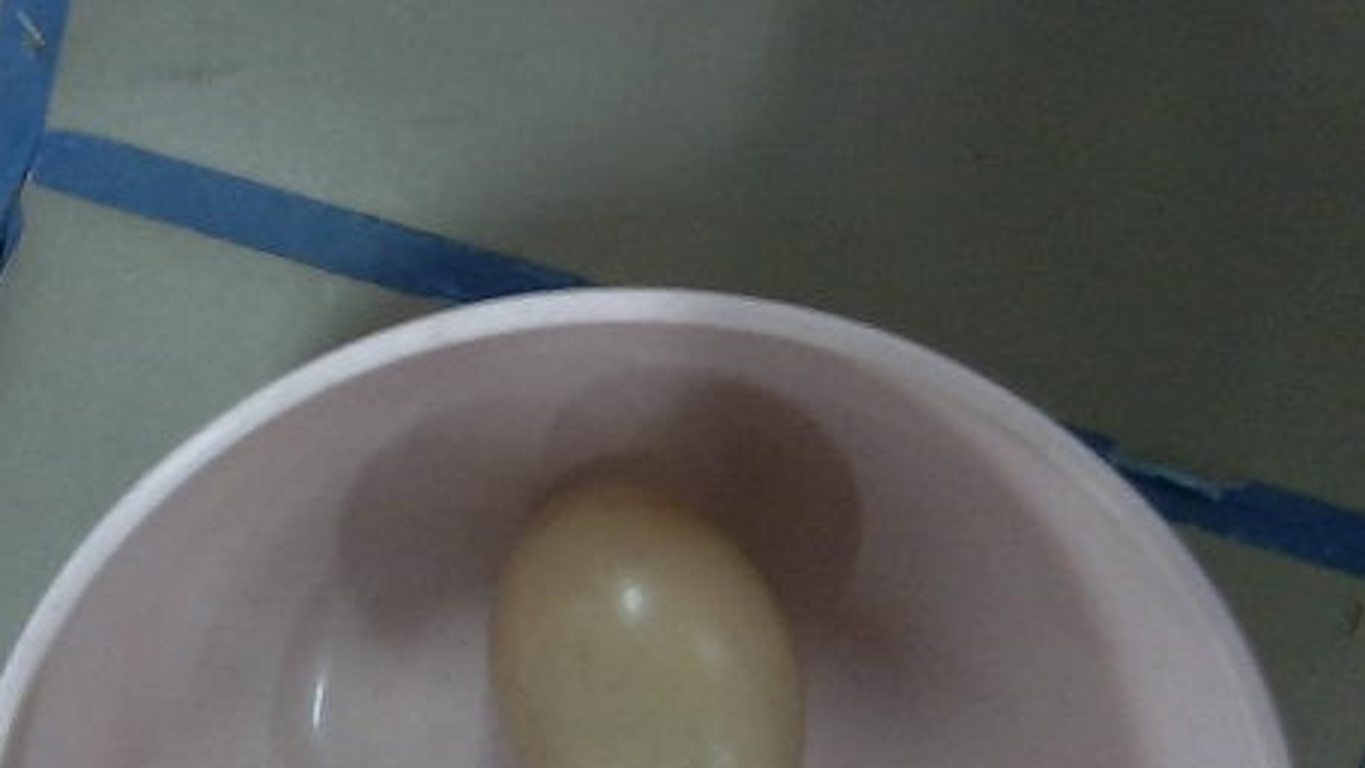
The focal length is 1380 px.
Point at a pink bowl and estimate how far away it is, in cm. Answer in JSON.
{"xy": [246, 670], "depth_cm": 19.0}
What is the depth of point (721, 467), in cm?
19.0
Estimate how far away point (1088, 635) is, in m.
0.17
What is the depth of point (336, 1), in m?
0.19
